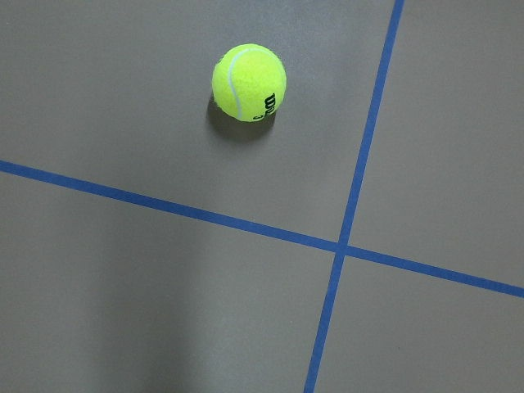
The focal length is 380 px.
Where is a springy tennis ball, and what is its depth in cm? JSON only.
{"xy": [248, 83], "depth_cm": 32.3}
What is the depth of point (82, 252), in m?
0.360
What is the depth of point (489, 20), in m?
0.414
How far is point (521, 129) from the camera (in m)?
0.412
